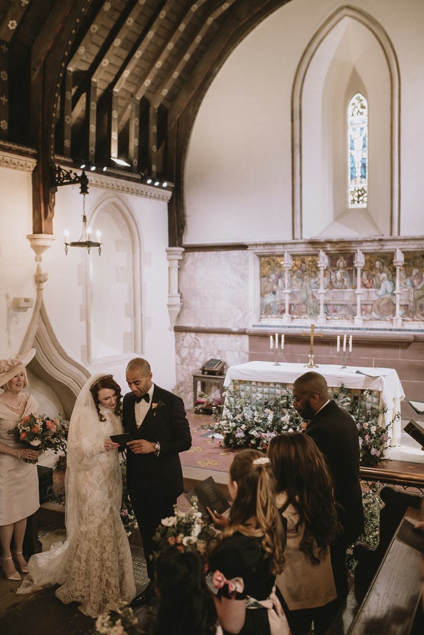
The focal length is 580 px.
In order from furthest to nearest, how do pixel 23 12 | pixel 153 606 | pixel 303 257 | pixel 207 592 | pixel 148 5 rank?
pixel 303 257 → pixel 148 5 → pixel 23 12 → pixel 153 606 → pixel 207 592

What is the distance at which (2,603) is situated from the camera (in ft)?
12.3

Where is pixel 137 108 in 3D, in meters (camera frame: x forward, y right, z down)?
(8.84, -1.14, -3.20)

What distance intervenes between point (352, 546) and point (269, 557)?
217cm

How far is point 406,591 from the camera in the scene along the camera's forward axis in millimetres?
2613

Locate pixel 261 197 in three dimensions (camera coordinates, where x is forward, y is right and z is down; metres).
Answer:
(9.49, 0.82, -1.97)

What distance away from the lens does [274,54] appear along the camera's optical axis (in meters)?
9.10

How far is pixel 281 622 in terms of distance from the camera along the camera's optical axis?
225cm

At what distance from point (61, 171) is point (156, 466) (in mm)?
4652

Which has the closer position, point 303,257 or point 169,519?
point 169,519

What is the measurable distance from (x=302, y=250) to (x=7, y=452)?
6.27m

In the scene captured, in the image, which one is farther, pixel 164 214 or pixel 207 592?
pixel 164 214

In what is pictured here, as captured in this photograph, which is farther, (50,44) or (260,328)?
(260,328)

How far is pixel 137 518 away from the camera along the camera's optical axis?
12.5 ft

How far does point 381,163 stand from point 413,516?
22.4 feet

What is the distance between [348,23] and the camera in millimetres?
8711

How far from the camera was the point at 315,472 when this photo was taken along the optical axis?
2557 millimetres

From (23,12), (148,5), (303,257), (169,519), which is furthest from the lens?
(303,257)

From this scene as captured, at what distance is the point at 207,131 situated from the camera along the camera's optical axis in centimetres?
974

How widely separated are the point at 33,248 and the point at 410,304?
17.8ft

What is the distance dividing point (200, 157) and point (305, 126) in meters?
1.84

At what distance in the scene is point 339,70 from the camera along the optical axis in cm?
908

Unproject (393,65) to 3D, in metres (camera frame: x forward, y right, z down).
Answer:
(8.46, 2.66, -3.70)
